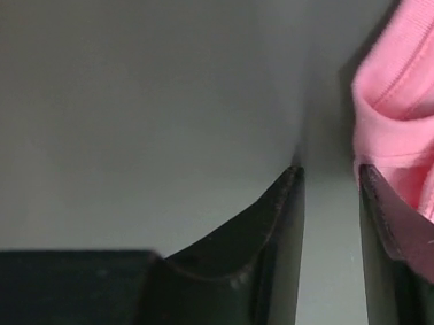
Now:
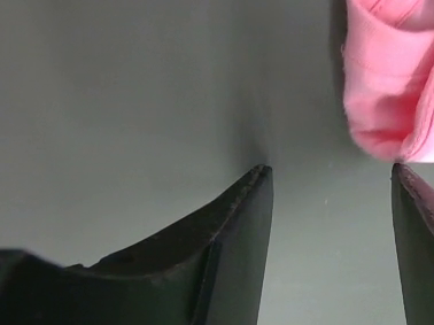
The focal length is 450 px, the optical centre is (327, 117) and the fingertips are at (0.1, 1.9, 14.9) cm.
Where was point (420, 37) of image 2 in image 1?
[428, 121]
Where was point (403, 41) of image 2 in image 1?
[410, 128]
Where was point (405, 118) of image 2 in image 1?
[414, 193]
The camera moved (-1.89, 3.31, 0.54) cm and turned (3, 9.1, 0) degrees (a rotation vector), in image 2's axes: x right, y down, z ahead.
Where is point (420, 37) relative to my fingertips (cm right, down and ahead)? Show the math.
In image 1: (428, 121)
Lens distortion: small
Corrected for the turn = (428, 121) rotated by (-3, -9.1, 0) degrees = (355, 144)
Parallax in y = 144 - 37 = 107 px
Pixels from centre = 144 - 117 = 27 px
Depth = (focal length × move down - pixels from centre × move ahead) / parallax = (450 × 3.31 - 27 × 0.54) / 107 = (1489.5 - 14.58) / 107 = 1474.92 / 107 = 13.8 cm
Right of the camera = (x - centre x) × depth / focal length = (420 - 327) × 13.8 / 450 = 2.9 cm
Down from the camera = (y - centre y) × depth / focal length = (37 - 117) × 13.8 / 450 = -2.5 cm
From the fingertips = (right, down, depth) - fingertips = (2.9, -2.5, 13.8) - (0.1, 1.9, 14.9) = (2.8, -4.4, -1.1) cm
Between the fingers? no
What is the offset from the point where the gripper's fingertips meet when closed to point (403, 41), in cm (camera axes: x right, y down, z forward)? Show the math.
In image 1: (410, 128)
Lens distortion: small
Corrected for the turn = (410, 128) rotated by (-3, -9.1, 0) degrees = (338, 151)
Parallax in y = 151 - 41 = 110 px
Pixels from centre = 151 - 117 = 34 px
Depth = (focal length × move down - pixels from centre × move ahead) / parallax = (450 × 3.31 - 34 × 0.54) / 110 = (1489.5 - 18.36) / 110 = 1471.14 / 110 = 13.4 cm
Right of the camera = (x - centre x) × depth / focal length = (403 - 327) × 13.4 / 450 = 2.3 cm
Down from the camera = (y - centre y) × depth / focal length = (41 - 117) × 13.4 / 450 = -2.3 cm
From the fingertips = (right, down, depth) - fingertips = (2.3, -2.3, 13.4) - (0.1, 1.9, 14.9) = (2.2, -4.2, -1.5) cm
Between the fingers? no
